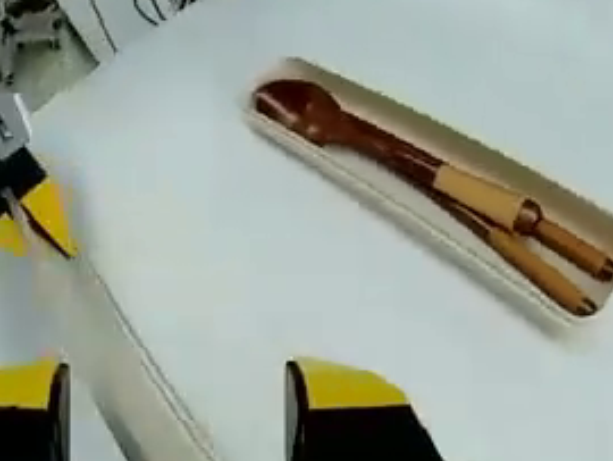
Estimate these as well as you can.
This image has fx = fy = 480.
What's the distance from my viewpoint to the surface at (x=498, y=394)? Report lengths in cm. The camera is 17.6cm from the surface at (x=498, y=394).
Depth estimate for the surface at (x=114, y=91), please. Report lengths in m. That's 0.380m.
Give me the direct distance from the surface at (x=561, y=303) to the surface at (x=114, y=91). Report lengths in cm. Somewhere around 37.1cm.
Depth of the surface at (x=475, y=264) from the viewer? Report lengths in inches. It's 8.1in away.
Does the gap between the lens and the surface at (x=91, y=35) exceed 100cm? yes
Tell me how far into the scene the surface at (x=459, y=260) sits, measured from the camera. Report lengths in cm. It's 21.2cm away.
